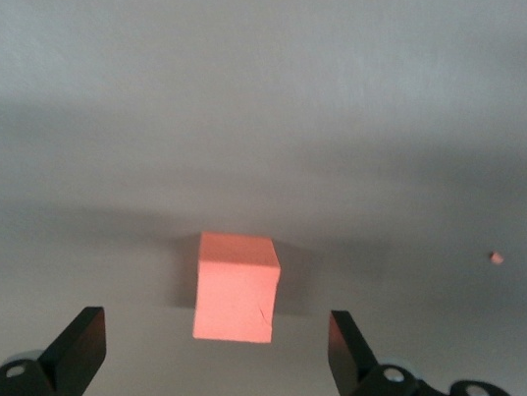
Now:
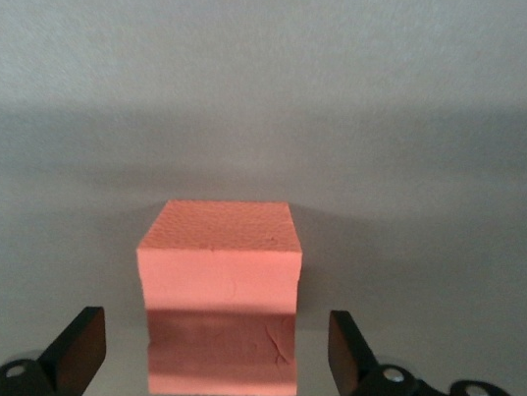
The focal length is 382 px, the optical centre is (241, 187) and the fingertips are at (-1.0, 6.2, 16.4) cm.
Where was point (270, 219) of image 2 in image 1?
[262, 248]
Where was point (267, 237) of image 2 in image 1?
[262, 258]
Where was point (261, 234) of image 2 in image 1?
[259, 257]
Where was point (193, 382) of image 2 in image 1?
[216, 332]
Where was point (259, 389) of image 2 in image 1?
[251, 338]
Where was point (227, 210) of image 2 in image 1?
[238, 242]
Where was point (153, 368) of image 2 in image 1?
[195, 324]
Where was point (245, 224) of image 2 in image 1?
[250, 251]
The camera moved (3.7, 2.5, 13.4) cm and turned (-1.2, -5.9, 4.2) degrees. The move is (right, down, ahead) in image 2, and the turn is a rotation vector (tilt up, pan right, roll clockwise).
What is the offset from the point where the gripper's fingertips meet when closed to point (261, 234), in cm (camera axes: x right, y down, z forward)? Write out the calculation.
In image 1: (259, 257)
Lens distortion: small
Corrected for the turn = (259, 257) rotated by (1.2, 5.9, -4.2) degrees = (303, 247)
Parallax in x = 303 - 261 = 42 px
Pixels from centre = 303 - 241 = 62 px
Depth = (focal length × move right - pixels from centre × move ahead) / parallax = (382 × 3.7 - 62 × 13.4) / 42 = (1413.4 - 830.8) / 42 = 582.6 / 42 = 13.9 cm
Right of the camera = (x - centre x) × depth / focal length = (261 - 241) × 13.9 / 382 = 0.7 cm
Down from the camera = (y - centre y) × depth / focal length = (234 - 187) × 13.9 / 382 = 1.7 cm
Offset = (right, down, depth) - fingertips = (0.7, 1.7, 13.9) - (-1.0, 6.2, 16.4) = (1.7, -4.5, -2.5) cm
Would the fingertips close on that exact spot? no
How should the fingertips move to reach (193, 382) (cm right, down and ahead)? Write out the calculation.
In image 1: (216, 332)
Lens distortion: small
Corrected for the turn = (216, 332) rotated by (1.2, 5.9, -4.2) degrees = (266, 323)
Parallax in x = 266 - 193 = 73 px
Pixels from centre = 266 - 241 = 25 px
Depth = (focal length × move right - pixels from centre × move ahead) / parallax = (382 × 3.7 - 25 × 13.4) / 73 = (1413.4 - 335) / 73 = 1078.4 / 73 = 14.8 cm
Right of the camera = (x - centre x) × depth / focal length = (193 - 241) × 14.8 / 382 = -1.9 cm
Down from the camera = (y - centre y) × depth / focal length = (382 - 187) × 14.8 / 382 = 7.6 cm
Offset = (right, down, depth) - fingertips = (-1.9, 7.6, 14.8) - (-1.0, 6.2, 16.4) = (-0.9, 1.4, -1.6) cm
Would the fingertips close on that exact spot? maybe
